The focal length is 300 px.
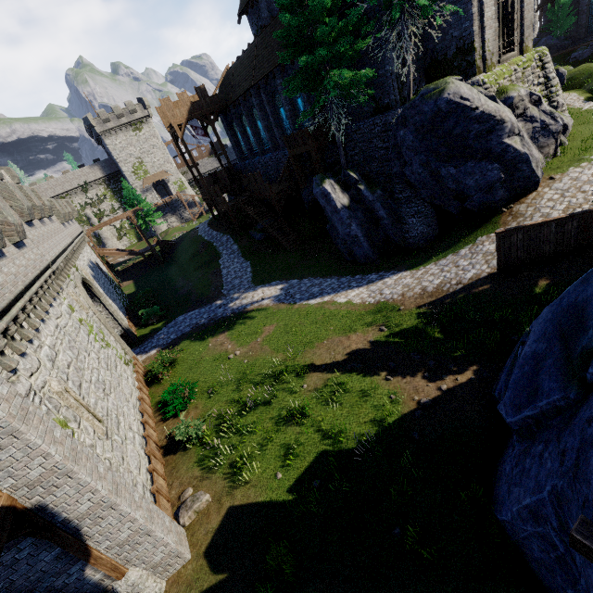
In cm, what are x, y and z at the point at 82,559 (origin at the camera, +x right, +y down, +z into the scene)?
(-515, 630, 711)

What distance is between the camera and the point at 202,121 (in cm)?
3425

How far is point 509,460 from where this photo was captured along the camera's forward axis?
23.9 ft

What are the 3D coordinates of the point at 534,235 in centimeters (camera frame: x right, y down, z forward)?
(969, -247, 1209)

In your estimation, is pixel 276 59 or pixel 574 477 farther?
pixel 276 59

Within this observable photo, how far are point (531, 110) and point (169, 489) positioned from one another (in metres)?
24.8

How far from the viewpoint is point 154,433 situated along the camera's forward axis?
13828 mm

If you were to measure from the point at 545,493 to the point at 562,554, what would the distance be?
3.43ft

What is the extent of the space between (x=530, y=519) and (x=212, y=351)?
16.0 m

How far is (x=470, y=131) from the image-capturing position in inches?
548

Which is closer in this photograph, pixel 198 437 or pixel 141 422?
pixel 198 437

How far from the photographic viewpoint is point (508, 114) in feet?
44.3

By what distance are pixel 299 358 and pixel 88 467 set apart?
951 cm

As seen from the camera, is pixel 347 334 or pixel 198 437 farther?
pixel 347 334

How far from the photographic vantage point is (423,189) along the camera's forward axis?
55.9 feet

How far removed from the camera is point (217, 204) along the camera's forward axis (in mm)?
33500

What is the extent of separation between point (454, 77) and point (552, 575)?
61.1 ft

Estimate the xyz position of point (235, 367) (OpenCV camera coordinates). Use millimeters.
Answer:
(-3329, 3889, 16266)

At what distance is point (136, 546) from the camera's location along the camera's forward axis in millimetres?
7859

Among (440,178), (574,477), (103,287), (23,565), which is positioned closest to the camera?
(574,477)

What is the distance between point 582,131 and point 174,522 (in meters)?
29.1

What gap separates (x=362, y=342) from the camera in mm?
14312

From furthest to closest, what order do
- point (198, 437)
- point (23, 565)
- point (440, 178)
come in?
1. point (440, 178)
2. point (198, 437)
3. point (23, 565)
